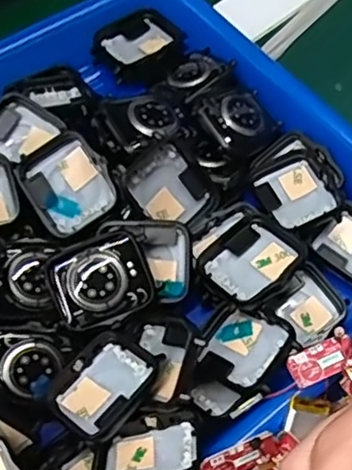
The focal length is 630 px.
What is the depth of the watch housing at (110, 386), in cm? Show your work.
Edges: (137, 344), (66, 425)
Actual size ≈ 4.3 cm
Size in pixels = √((137 - 66)² + (425 - 344)²) = 108 px
Depth = focal length · actual size / size in pixels = 630 · 4.3 / 108 = 25.1 cm
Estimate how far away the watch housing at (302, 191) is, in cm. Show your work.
Edges: (281, 156), (321, 218)
Actual size ≈ 3.6 cm
Size in pixels = √((321 - 281)² + (218 - 156)²) = 74 px
Depth = focal length · actual size / size in pixels = 630 · 3.6 / 74 = 30.6 cm
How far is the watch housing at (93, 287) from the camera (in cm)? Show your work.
Edges: (54, 301), (147, 263)
Actual size ≈ 4.2 cm
Size in pixels = √((147 - 54)² + (301 - 263)²) = 100 px
Depth = focal length · actual size / size in pixels = 630 · 4.2 / 100 = 26.5 cm
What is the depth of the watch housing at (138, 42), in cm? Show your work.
Edges: (93, 46), (183, 46)
Actual size ≈ 5.0 cm
Size in pixels = 183 - 93 = 90 px
Depth = focal length · actual size / size in pixels = 630 · 5.0 / 90 = 35.0 cm
